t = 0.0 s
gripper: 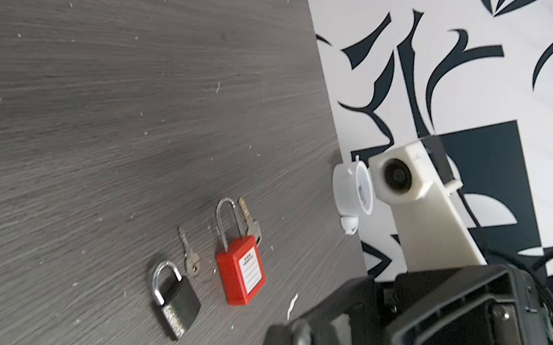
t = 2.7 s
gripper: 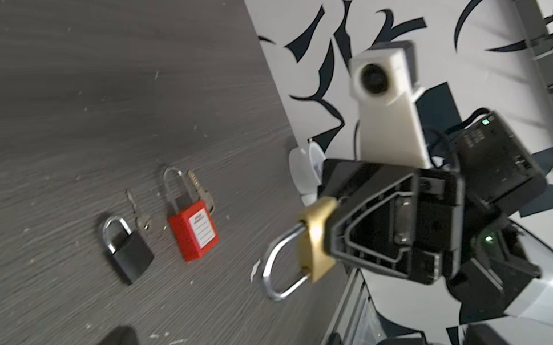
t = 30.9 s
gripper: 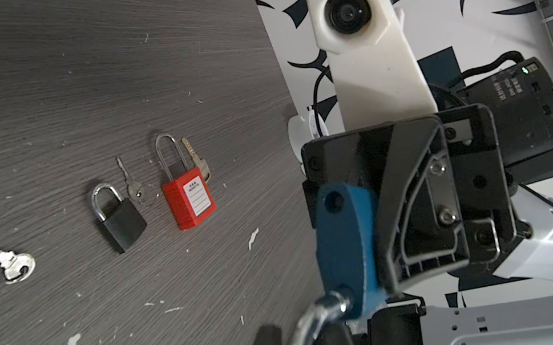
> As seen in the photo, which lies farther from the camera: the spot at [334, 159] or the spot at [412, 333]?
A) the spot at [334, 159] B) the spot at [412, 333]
B
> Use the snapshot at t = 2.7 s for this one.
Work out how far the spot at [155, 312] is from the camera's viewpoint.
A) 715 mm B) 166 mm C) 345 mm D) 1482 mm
C
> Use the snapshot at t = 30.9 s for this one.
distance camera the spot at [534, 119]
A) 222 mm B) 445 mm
A
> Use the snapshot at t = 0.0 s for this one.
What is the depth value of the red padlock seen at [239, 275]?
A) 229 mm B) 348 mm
B
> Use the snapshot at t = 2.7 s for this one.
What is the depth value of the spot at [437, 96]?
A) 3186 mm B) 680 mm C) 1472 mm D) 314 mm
B
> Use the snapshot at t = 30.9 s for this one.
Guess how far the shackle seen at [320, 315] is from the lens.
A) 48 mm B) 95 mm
B
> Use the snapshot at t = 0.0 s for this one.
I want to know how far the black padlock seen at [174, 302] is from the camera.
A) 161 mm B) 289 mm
B
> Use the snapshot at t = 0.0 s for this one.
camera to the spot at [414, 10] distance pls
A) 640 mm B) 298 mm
A
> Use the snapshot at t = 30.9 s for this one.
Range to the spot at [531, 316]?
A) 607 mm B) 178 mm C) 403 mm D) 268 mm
C
